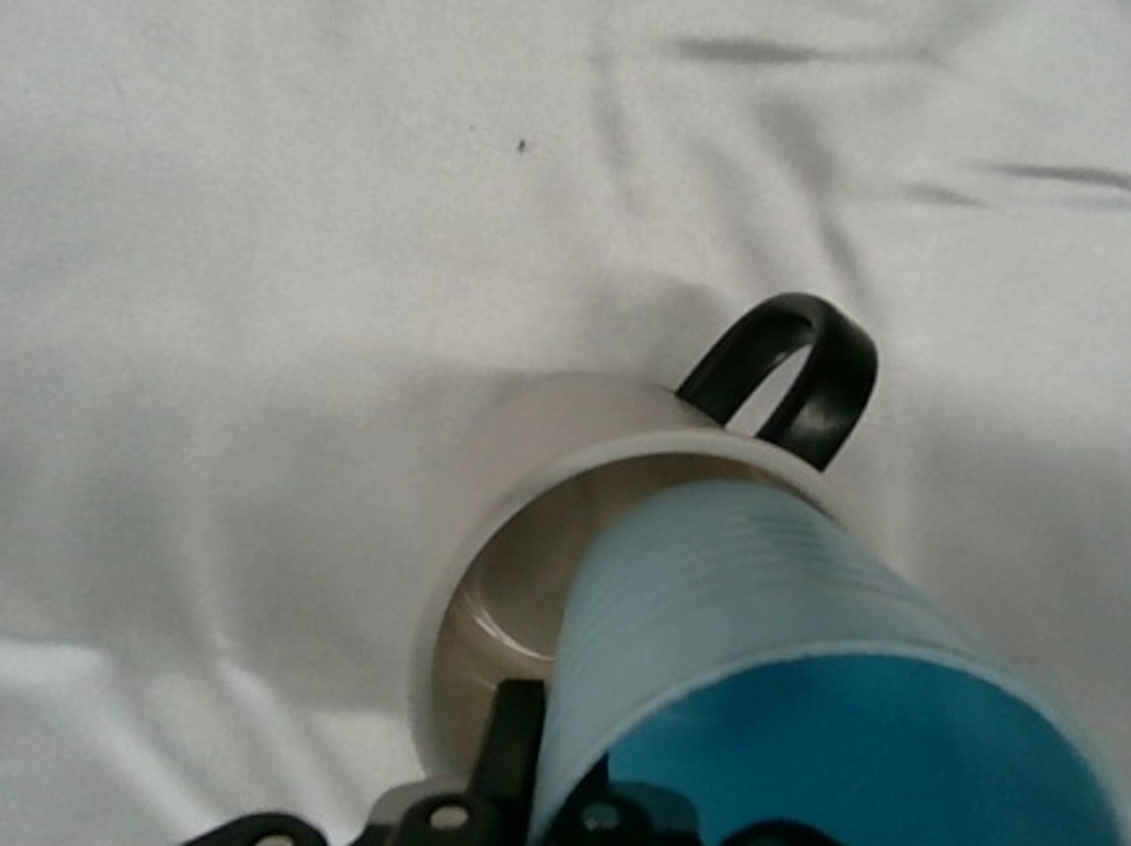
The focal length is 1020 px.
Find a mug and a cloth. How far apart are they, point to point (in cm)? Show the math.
Mug: pixel (534, 533), depth ≈ 26.1 cm
Cloth: pixel (249, 108), depth ≈ 23.8 cm
Gap across the image ≈ 12.3 cm
Depth gap = 26.1 − 23.8 = 2.3 cm
Total distance = √(gap across the image² + depth gap²) = √(12.3² + 2.3²) = 12.5 cm
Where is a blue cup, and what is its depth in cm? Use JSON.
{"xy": [894, 729], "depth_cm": 17.6}
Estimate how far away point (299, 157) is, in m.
0.242
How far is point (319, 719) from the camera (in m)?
0.268
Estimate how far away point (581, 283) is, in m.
0.260
